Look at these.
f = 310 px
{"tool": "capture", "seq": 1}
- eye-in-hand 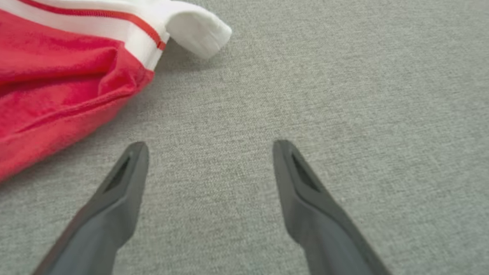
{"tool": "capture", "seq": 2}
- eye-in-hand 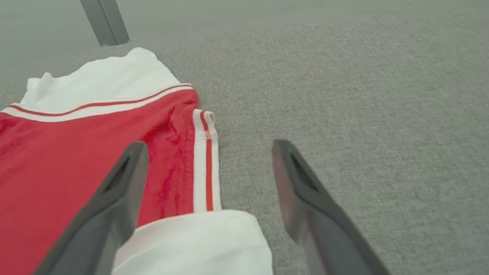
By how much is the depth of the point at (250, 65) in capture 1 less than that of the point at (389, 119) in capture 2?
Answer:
36 millimetres
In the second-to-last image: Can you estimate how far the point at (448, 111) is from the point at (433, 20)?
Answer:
94 millimetres
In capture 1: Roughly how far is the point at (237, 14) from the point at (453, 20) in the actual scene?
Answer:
156 millimetres
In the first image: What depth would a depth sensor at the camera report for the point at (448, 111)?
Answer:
180 millimetres
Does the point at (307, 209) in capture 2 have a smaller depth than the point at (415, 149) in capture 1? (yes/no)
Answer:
yes
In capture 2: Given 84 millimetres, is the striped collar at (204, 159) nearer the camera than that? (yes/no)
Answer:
no
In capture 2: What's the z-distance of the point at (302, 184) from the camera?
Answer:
91 millimetres
